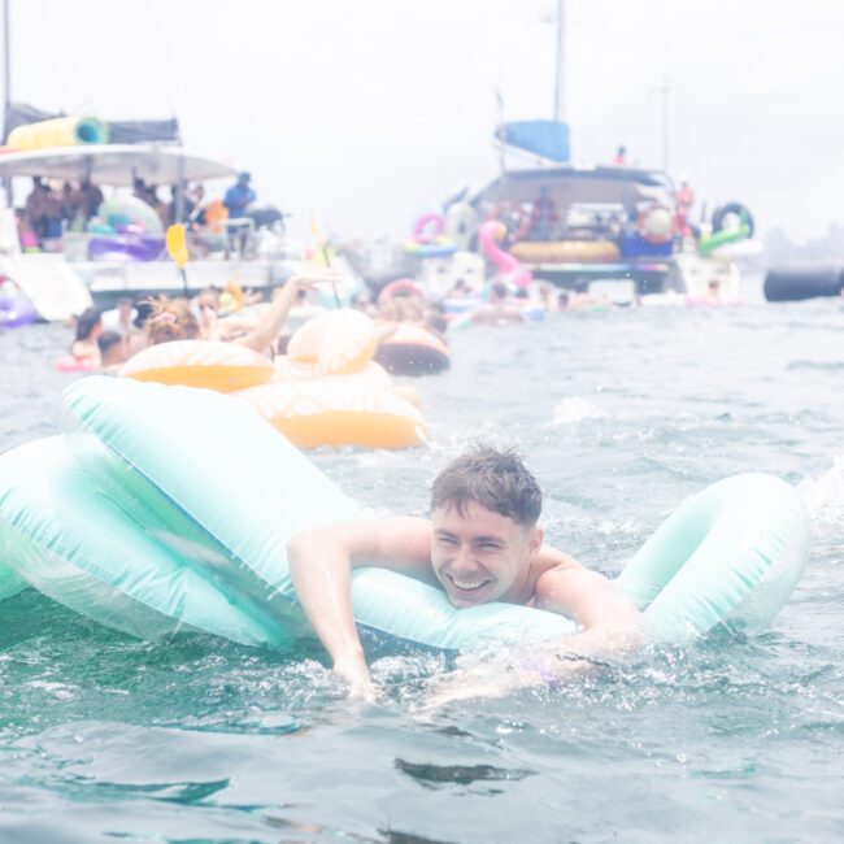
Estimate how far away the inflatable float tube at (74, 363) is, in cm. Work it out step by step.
Opposite edges: (55, 364), (98, 365)
Real size ~ 37.0 cm
Apparent size = sqrt((98 - 55)**2 + (365 - 364)**2) = 43 px
Focal length ~ 1280 px
Depth = focal length * real size / apparent size = 1280 * 37.0 / 43 = 1101.4 cm
